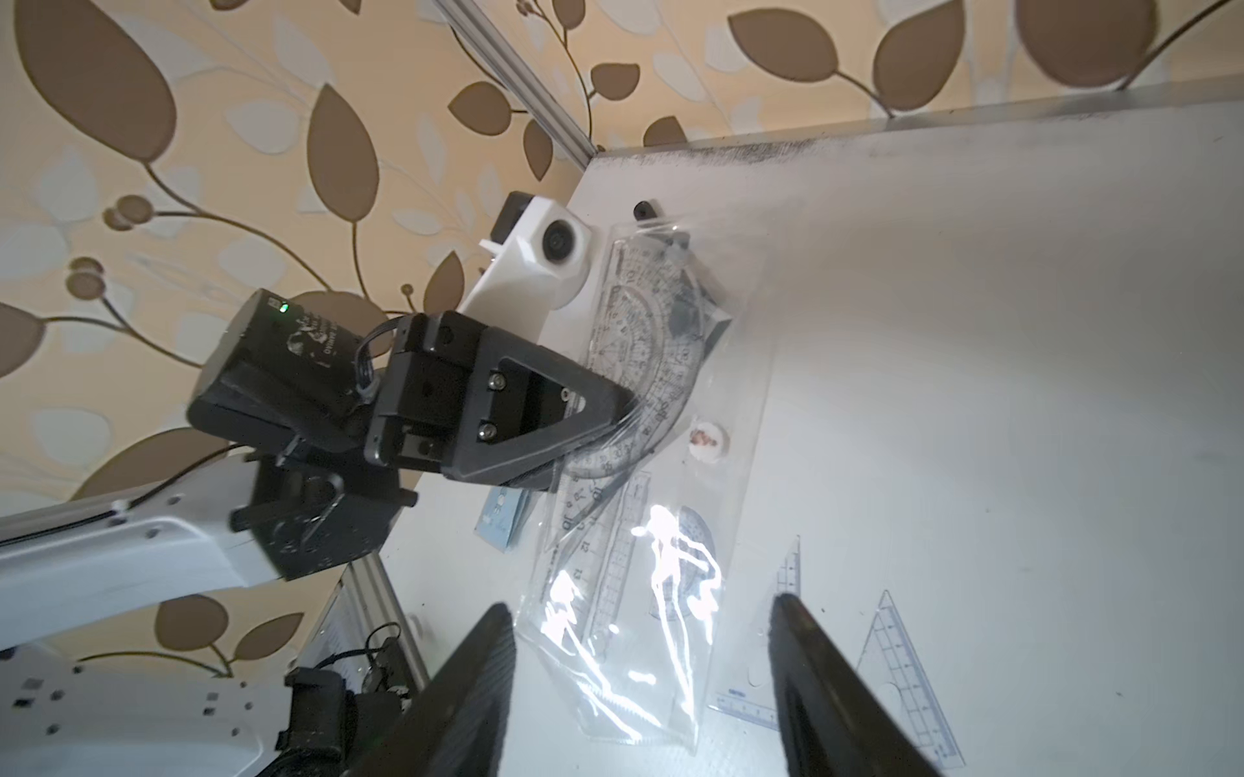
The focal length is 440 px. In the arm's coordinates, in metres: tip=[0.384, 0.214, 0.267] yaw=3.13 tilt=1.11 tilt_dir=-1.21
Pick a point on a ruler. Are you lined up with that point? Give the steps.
Ruler: at (887, 665)
Spot straight below the gripper: (875, 646)
Error right in the picture ≈ 0.005 m
Error up in the picture ≈ -0.010 m
Picture right, in the arm's axes = (cos(yaw), sin(yaw)) = (cos(3.13), sin(3.13)) = (-1.000, 0.012)
Picture up, in the arm's axes = (-sin(yaw), cos(yaw)) = (-0.012, -1.000)
Move = error right × picture right + error up × picture up = 0.005 × (-1.000, 0.012) + (-0.010) × (-0.012, -1.000) = (-0.005, 0.010) m
New position = tip + move = (0.384, 0.214) + (-0.005, 0.010) = (0.379, 0.224) m
Distance to move = √((-0.005)² + 0.010²) = 0.011 m
Lined up (within 0.02 m)? 0.011 < 0.02, so yes
